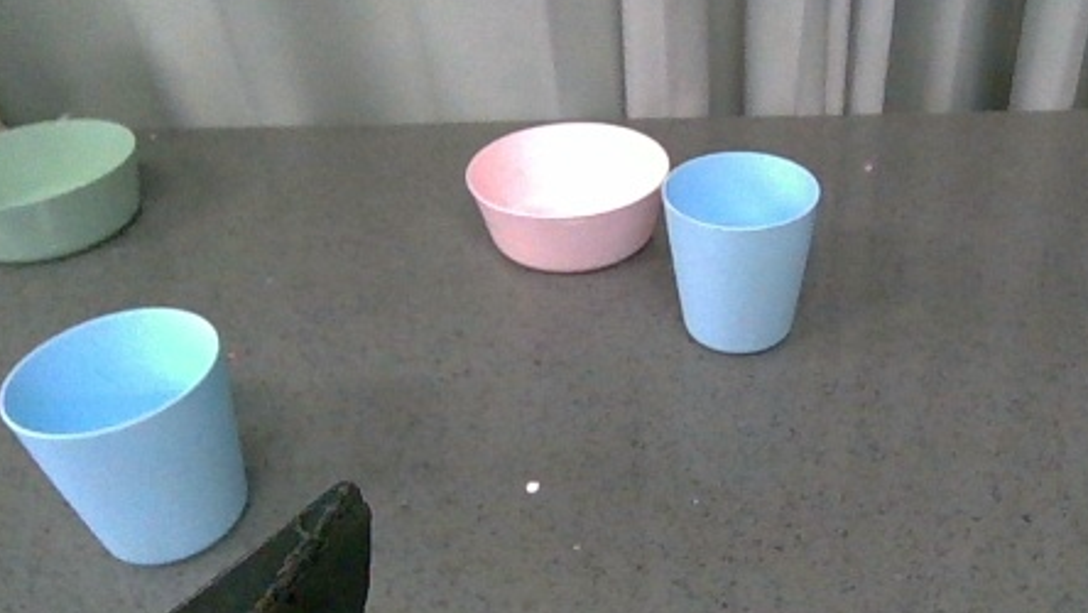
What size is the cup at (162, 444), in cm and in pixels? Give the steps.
Actual span ≈ 10.1 cm
Endpoints: (73, 328), (228, 530)
Span in the image = √((228 − 73)² + (530 − 328)²) = 255 px
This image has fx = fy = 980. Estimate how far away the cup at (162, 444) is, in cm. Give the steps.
Distance from the camera = focal length × actual span / span in the image = 980 × 10.1 / 255 = 38.8 cm
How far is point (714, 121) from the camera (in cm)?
73.8
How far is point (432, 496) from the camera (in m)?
0.416
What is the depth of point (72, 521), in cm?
40.9
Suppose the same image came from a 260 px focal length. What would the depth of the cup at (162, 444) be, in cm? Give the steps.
Distance from the camera = focal length × actual span / span in the image = 260 × 10.1 / 255 = 10.3 cm
